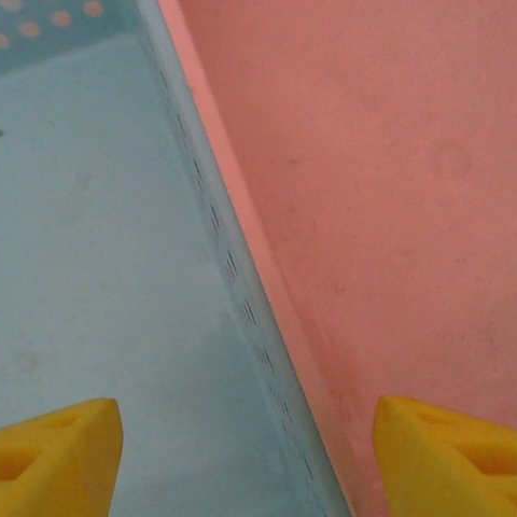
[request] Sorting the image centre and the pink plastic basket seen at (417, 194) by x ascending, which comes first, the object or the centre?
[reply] The centre
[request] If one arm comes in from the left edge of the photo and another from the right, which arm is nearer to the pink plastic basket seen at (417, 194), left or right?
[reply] Right
